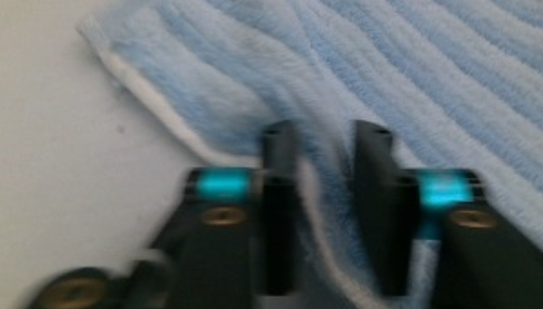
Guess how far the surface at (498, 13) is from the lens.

149 mm

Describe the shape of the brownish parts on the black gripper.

They look round, like small discs.

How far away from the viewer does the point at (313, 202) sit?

94 mm

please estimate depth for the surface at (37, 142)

120 mm

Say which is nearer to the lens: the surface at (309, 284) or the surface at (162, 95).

the surface at (309, 284)

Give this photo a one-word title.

Towel

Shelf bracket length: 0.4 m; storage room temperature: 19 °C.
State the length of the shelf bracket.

The shelf bracket is 0.4 m long.

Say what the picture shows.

A blurry close-up shows a black gripper with teal patches over a light blue striped towel on a pale surface.

